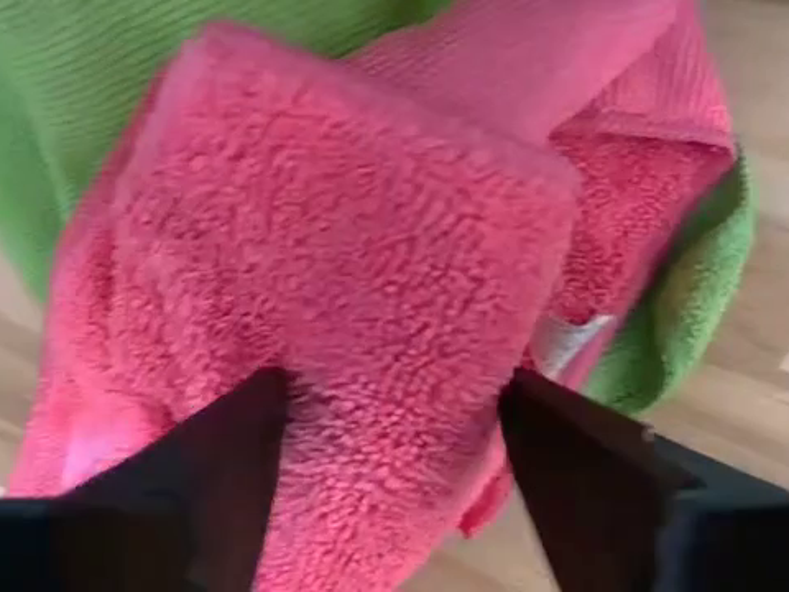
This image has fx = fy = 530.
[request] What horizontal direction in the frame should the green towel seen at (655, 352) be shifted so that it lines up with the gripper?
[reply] left
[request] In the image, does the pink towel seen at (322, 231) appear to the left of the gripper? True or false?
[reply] true
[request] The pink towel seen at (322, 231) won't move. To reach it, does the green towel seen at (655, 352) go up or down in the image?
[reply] up
